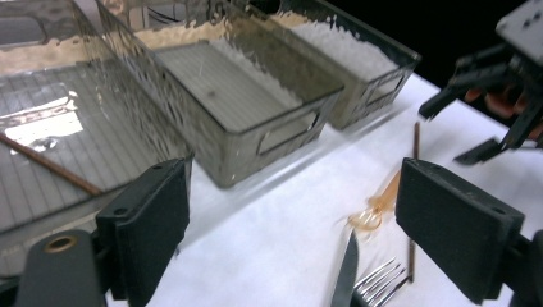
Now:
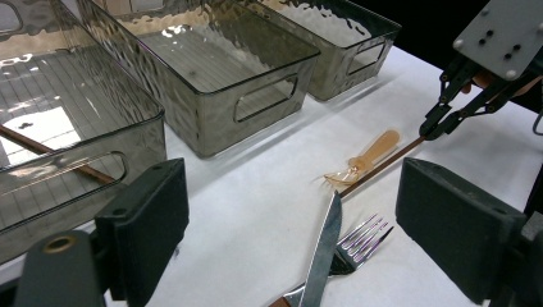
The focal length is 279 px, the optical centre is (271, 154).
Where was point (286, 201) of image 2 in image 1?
[304, 238]
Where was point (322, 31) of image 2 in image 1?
[339, 53]
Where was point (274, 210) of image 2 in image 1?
[292, 248]
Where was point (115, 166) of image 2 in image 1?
hidden
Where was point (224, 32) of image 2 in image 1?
[244, 51]
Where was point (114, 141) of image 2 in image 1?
hidden
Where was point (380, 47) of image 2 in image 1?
[400, 78]
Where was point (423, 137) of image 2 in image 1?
hidden
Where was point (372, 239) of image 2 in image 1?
[388, 285]
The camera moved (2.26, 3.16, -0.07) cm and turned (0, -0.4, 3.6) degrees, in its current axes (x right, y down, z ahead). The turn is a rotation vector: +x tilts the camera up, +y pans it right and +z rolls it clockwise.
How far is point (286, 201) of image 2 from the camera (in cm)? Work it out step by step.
Same point in image 1: (304, 238)
Lens distortion: small
With the camera's turn undone = (304, 238) rotated by (0, 0.4, -3.6) degrees = (311, 236)
Disparity in y = 236 − 201 = 35 px
Pixels from centre = 236 − 154 = 82 px
Depth = (focal length × move down − pixels from centre × move ahead) / disparity = (279 × 3.16 − 82 × (-0.07)) / 35 = (881.64 − (-5.74)) / 35 = 887.38 / 35 = 25.4 cm
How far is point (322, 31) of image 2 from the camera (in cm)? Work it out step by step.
Same point in image 1: (339, 53)
Lens distortion: small
With the camera's turn undone = (339, 53) rotated by (0, 0.4, -3.6) degrees = (335, 49)
Disparity in y = 49 − 31 = 18 px
Pixels from centre = 49 − 154 = -105 px
Depth = (focal length × move down − pixels from centre × move ahead) / disparity = (279 × 3.16 − (-105) × (-0.07)) / 18 = (881.64 − 7.35) / 18 = 874.29 / 18 = 48.6 cm
